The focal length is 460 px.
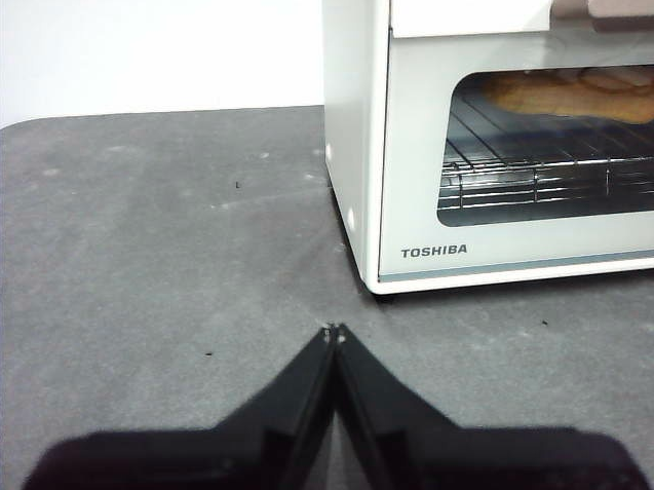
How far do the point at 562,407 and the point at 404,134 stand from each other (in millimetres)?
166

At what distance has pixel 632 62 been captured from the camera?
0.737ft

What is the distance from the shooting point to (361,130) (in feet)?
0.812

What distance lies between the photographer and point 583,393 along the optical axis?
0.831 feet

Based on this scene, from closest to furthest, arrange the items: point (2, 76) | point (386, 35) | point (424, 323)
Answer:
point (386, 35)
point (424, 323)
point (2, 76)

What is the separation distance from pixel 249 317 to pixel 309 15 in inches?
18.83

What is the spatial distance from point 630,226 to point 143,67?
2.003 feet

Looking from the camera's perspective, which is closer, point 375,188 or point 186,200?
point 375,188

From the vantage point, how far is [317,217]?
16.35 inches

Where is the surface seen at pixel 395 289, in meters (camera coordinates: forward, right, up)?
(0.290, 0.043, -0.028)

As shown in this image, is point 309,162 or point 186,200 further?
point 309,162

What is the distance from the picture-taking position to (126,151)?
1.847ft

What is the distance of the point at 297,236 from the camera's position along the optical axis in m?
0.390

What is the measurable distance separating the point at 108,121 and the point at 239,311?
47.8 cm

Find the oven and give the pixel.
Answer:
(491, 142)

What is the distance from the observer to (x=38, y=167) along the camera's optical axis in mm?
524

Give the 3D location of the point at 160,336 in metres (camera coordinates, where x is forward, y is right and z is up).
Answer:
(0.295, -0.104, -0.057)

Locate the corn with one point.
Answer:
(558,92)

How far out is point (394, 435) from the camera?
6.2 cm

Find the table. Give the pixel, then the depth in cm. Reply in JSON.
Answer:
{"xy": [153, 256], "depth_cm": 36.9}
